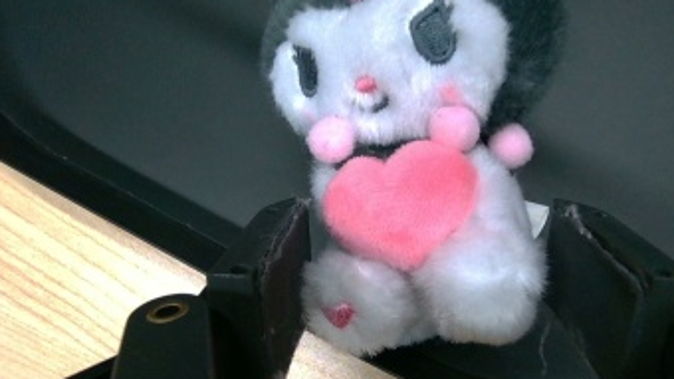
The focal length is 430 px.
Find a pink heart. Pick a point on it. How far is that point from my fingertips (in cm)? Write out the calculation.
Where the fingertips would meet: pixel (425, 239), depth ≈ 11.2 cm
Pink heart: pixel (399, 201), depth ≈ 7.3 cm
Ahead = object depth - fingertip depth = 7.3 - 11.2 = -3.9 cm
Right of the fingertips ≈ -0.8 cm
Down from the fingertips ≈ -0.9 cm
Total distance = √(ahead² + right² + down²) = √((-3.9)² + (-0.8)² + (-0.9)²) = 4.1 cm
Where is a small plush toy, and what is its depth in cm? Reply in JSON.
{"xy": [409, 60], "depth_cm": 9.0}
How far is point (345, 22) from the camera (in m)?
0.093
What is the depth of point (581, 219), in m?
0.087
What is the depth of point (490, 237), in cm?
7.1
